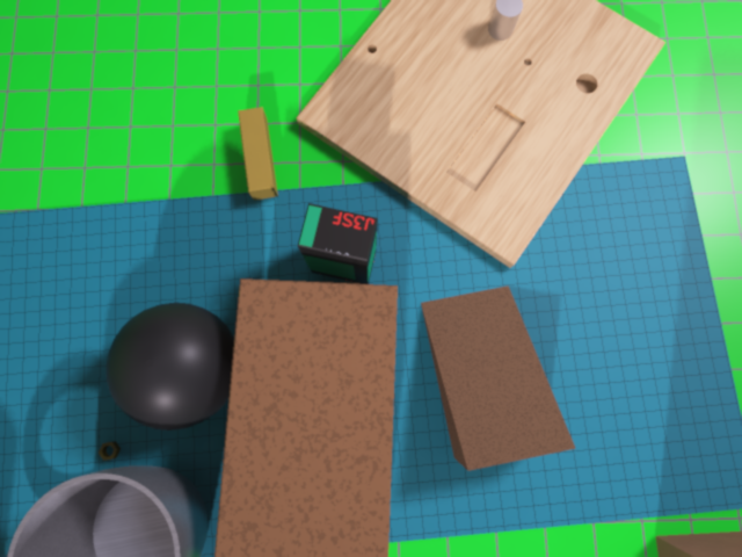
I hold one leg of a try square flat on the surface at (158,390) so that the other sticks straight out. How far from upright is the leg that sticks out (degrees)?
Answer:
23
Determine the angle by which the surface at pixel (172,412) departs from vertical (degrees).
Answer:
41
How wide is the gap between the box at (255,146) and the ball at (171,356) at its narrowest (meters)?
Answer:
0.078
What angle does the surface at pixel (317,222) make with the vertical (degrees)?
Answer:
90
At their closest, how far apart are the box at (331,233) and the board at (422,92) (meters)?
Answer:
0.040
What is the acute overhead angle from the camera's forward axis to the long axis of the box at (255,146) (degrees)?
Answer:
10
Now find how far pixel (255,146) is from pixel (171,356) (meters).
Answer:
0.144
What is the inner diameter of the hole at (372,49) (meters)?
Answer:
0.006
